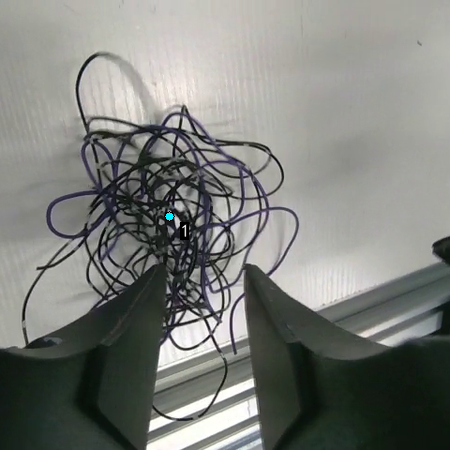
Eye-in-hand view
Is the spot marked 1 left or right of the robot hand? Left.
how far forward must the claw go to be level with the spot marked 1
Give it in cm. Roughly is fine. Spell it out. Six centimetres.
